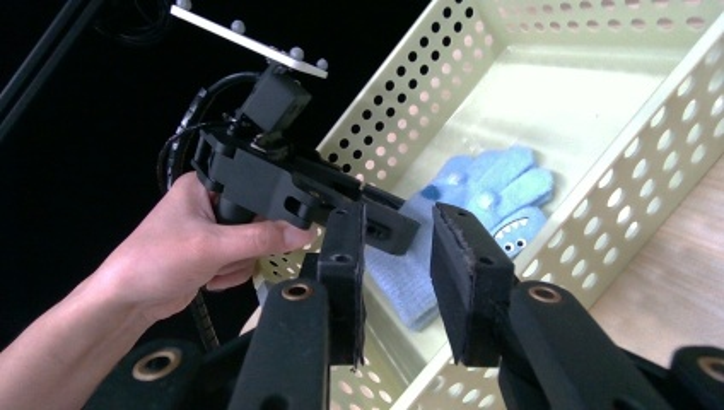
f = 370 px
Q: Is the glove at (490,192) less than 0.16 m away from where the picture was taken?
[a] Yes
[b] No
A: [b] No
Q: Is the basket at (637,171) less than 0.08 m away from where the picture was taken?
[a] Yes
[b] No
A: [b] No
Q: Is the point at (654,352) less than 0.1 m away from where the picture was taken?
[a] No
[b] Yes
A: [a] No
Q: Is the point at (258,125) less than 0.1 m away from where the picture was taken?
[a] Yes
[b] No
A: [b] No
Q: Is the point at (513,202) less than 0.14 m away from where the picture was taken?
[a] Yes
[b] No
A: [b] No
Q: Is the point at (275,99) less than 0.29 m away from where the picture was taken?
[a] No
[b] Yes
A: [b] Yes
